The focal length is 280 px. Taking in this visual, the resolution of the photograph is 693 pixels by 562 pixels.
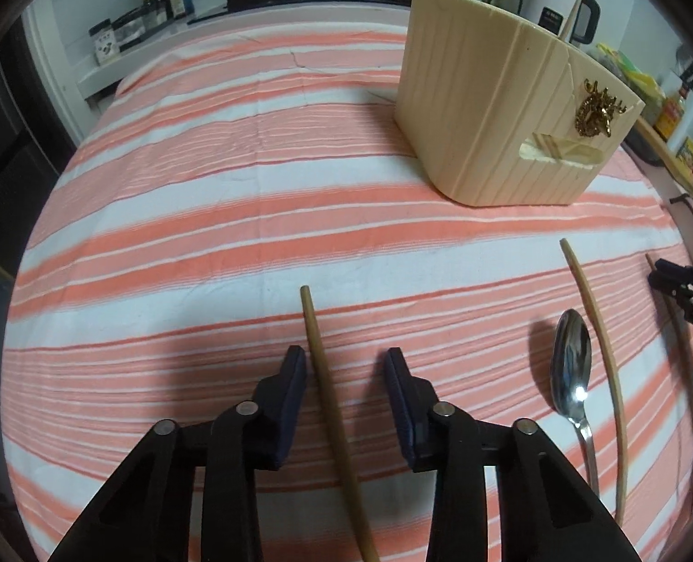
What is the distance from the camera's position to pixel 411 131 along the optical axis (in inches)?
7.24

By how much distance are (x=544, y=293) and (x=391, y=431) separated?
121 mm

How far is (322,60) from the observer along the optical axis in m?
0.270

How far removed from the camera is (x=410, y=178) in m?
0.175

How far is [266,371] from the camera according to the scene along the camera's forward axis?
11.9cm

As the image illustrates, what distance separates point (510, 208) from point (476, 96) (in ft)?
0.294

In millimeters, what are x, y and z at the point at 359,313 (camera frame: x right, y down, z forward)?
(6, 15, 133)

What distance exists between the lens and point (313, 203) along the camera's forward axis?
0.161 metres

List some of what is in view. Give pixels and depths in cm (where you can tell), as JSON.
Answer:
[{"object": "curved chopstick", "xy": [594, 320]}, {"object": "beige utensil holder", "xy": [496, 119], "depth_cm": 10.9}, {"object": "metal spoon", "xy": [571, 374], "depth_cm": 10.4}, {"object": "wooden chopstick", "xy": [320, 352], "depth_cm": 12.4}]

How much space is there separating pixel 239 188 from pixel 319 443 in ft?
0.502

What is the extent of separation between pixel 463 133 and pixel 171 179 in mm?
196

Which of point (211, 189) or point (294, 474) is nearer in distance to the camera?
point (294, 474)

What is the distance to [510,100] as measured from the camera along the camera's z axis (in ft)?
0.319

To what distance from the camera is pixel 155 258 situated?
14.0 centimetres

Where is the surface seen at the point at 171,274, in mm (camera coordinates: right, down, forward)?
(-98, -4, 137)

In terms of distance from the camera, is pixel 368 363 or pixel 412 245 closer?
pixel 368 363

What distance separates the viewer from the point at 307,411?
11.2 centimetres
